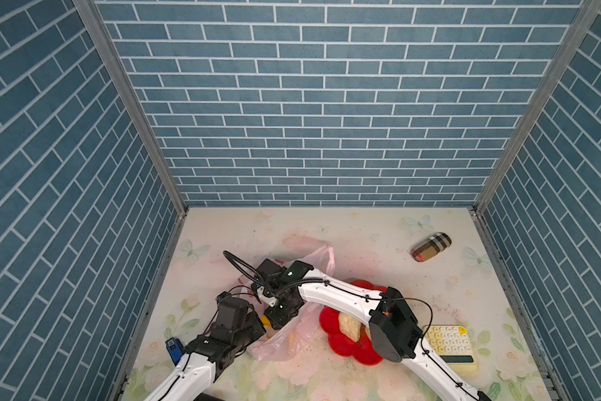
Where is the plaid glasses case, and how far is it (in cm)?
(438, 241), 109.2 cm
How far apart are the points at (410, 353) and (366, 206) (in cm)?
72.4
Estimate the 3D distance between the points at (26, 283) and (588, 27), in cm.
137.9
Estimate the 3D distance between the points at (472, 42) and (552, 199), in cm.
48.5
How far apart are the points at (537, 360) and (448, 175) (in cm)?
65.4
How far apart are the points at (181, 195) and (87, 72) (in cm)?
52.4
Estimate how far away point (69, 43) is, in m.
0.708
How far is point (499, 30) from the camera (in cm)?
79.9
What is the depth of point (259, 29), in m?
0.793
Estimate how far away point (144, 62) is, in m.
0.851
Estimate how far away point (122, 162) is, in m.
0.896
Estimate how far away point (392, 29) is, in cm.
78.9
